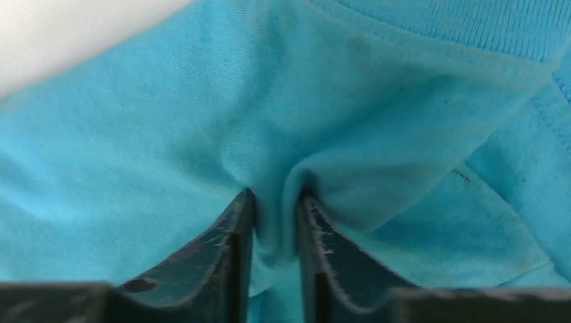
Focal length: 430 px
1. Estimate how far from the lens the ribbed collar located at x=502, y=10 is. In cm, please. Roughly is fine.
12
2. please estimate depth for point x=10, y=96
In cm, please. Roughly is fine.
19
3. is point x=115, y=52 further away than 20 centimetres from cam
No
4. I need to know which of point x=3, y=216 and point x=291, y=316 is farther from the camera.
point x=3, y=216
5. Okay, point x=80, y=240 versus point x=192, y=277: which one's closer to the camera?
point x=192, y=277
